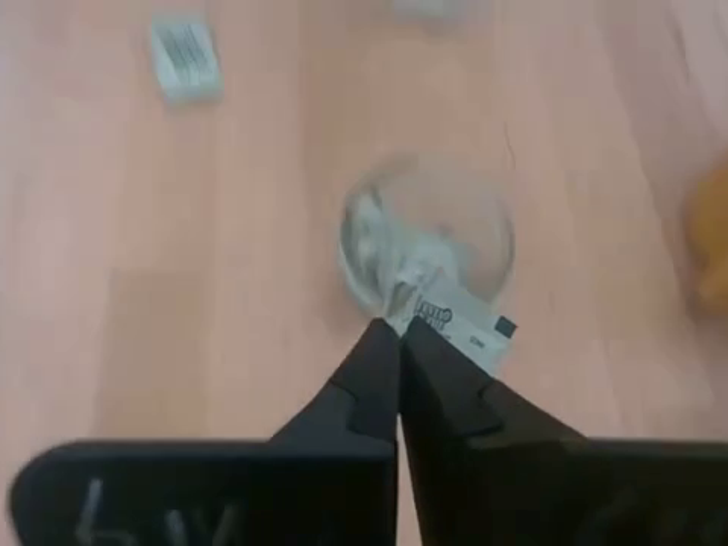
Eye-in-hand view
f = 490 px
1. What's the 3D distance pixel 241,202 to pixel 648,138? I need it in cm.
22.7 centimetres
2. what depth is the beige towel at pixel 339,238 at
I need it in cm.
There isn't a beige towel in this view.
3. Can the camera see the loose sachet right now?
Yes
